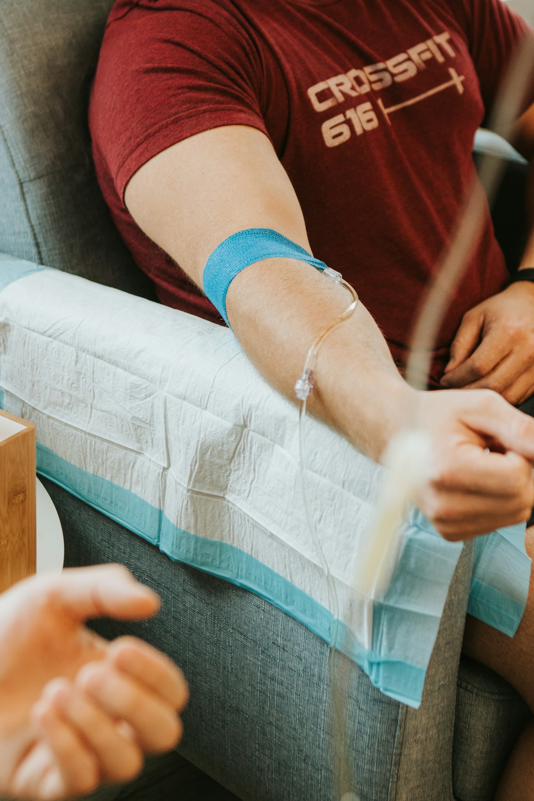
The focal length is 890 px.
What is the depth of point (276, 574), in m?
0.937
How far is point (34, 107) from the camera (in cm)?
115.9
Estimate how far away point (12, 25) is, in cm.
115.0
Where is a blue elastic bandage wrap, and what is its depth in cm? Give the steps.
Position in the image: (244, 257)
Edges: (203, 279), (290, 239)
Span in the image = √((290 − 203)² + (279 − 239)²) = 96 px
Physical span ≈ 9.5 cm
Depth = focal length × physical span / span in the image = 890 × 9.5 / 96 = 88.1 cm
